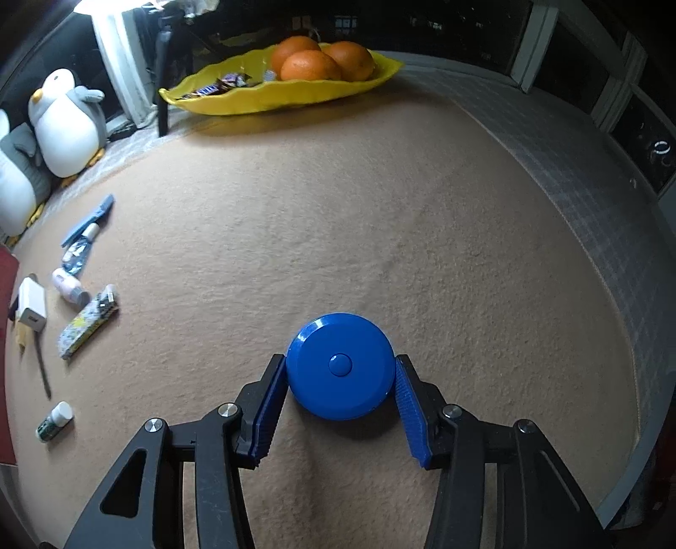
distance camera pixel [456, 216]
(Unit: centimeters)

18

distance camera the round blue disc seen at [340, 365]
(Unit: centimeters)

11

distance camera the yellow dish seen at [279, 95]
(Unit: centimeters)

20

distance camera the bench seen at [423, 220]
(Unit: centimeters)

18

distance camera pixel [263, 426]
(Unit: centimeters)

7

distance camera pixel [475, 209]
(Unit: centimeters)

19

